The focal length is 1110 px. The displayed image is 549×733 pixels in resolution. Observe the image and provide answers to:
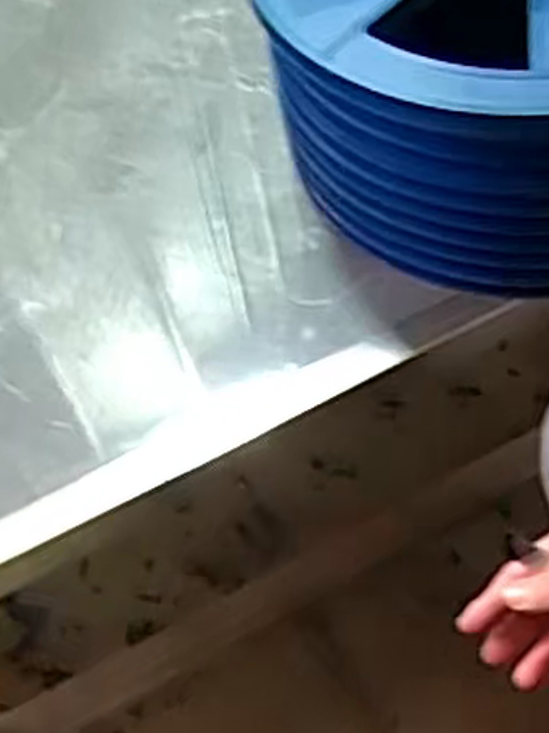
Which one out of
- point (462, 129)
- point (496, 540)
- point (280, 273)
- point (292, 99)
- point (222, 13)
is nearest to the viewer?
point (462, 129)

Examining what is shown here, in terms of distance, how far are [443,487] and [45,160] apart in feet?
1.38

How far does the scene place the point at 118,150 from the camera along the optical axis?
29.95 inches

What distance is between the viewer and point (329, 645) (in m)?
0.99

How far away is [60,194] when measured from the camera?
2.463 feet

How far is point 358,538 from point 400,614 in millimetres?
124

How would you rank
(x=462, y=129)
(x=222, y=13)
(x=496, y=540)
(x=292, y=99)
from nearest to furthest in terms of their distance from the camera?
(x=462, y=129)
(x=292, y=99)
(x=222, y=13)
(x=496, y=540)

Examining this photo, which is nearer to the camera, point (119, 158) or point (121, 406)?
point (121, 406)

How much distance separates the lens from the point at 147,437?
2.134 feet

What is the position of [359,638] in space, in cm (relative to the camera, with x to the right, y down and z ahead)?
(7.7, 24.2, 99.5)

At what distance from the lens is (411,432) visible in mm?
1104

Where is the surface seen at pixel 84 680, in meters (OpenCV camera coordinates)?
(-0.149, 0.249, 0.916)

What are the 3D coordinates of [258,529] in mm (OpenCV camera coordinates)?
(-14, 156, 1085)

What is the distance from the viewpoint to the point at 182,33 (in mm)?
815

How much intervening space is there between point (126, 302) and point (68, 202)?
0.323 feet

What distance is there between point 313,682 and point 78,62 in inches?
21.55

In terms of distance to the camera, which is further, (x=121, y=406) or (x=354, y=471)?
(x=354, y=471)

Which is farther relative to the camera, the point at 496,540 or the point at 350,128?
the point at 496,540

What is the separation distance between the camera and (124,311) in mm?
689

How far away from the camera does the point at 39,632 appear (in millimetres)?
1043

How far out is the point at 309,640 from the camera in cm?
98.7

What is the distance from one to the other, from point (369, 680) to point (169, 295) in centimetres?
45.2

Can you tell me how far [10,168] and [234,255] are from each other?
0.18 meters
